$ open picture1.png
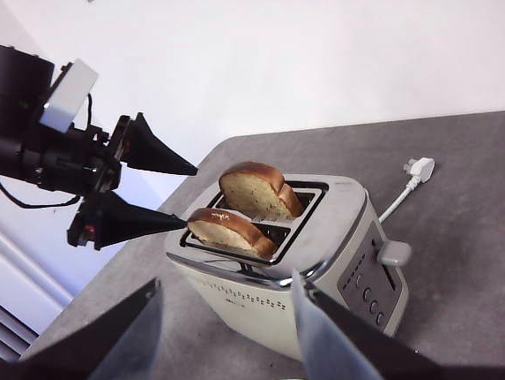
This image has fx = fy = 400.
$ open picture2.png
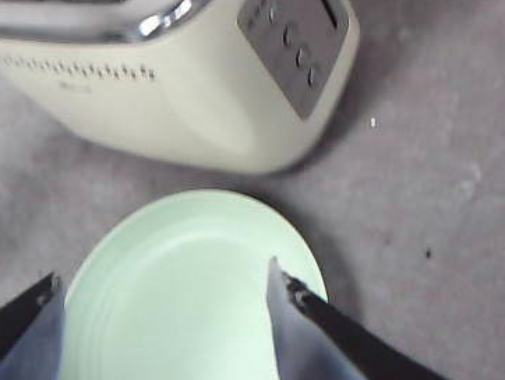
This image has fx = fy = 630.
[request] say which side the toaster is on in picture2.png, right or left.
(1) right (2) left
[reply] 2
